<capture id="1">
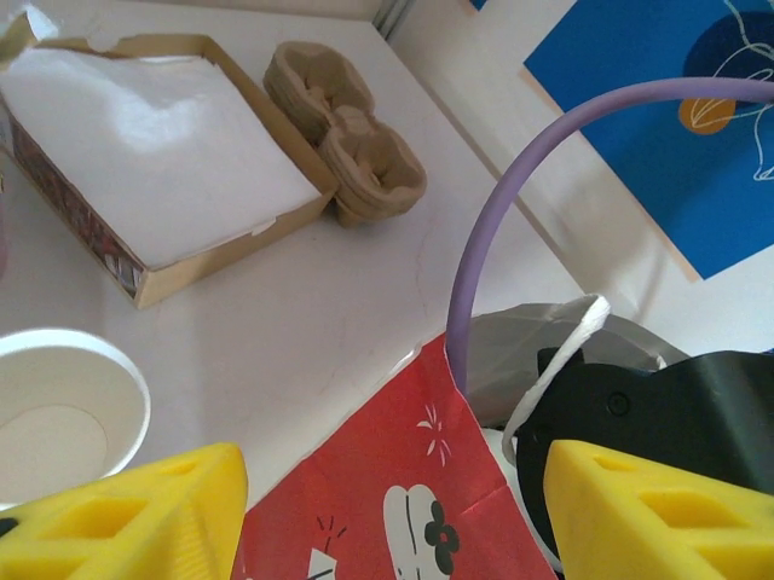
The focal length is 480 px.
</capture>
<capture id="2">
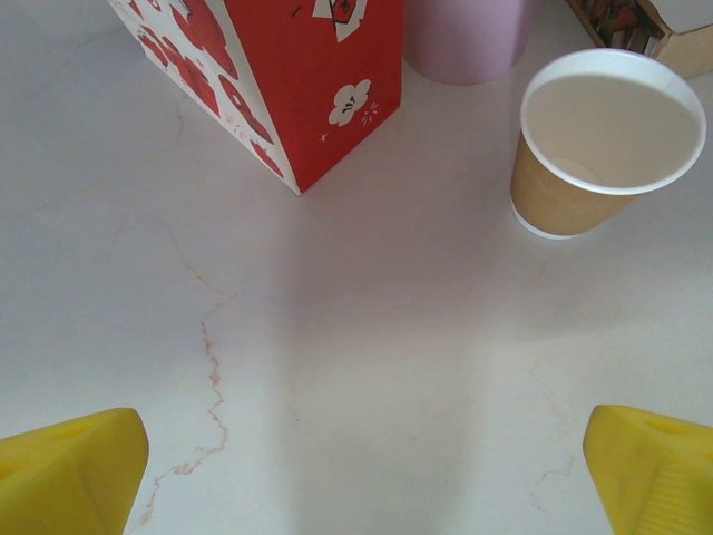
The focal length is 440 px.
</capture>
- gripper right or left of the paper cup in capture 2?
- left
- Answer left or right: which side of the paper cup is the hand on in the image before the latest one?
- right
